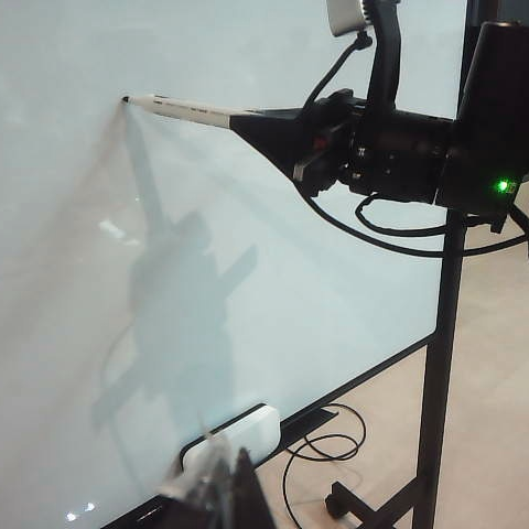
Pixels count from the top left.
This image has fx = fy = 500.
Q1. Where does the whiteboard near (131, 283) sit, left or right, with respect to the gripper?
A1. That's left.

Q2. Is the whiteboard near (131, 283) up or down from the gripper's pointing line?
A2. It's down in the gripper's frame.

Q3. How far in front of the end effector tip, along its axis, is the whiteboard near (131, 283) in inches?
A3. It's 13.3 in.

